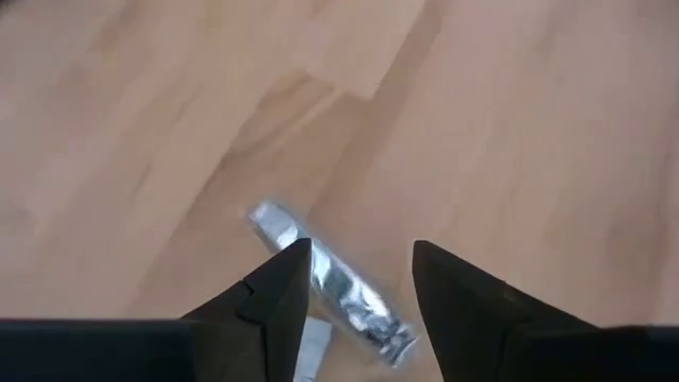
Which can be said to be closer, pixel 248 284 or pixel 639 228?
pixel 248 284

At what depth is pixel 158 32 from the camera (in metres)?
0.176

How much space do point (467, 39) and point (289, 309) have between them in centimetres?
16.8

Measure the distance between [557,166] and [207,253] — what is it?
16.0 cm

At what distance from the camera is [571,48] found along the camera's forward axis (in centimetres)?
18.1

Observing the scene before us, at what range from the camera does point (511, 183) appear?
155 mm

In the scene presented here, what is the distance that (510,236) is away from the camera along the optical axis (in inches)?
5.77

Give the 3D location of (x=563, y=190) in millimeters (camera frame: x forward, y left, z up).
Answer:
(154, -102, 1)

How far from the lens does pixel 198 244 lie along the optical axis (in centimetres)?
14.2

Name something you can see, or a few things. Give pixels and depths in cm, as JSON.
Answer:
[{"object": "small foil-wrapped packet", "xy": [329, 281], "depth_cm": 12.7}, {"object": "bare wooden table", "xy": [509, 117], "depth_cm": 16.6}]

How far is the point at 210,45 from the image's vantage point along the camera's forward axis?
0.174 m

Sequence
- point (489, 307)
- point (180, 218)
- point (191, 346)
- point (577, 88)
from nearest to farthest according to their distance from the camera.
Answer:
point (191, 346) < point (489, 307) < point (180, 218) < point (577, 88)

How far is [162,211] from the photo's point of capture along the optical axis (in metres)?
0.146

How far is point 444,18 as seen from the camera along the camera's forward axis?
7.26 inches

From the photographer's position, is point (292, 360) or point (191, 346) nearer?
point (191, 346)

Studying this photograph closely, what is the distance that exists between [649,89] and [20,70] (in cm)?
31.2

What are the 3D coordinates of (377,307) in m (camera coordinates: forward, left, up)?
(0.125, -0.015, -0.042)
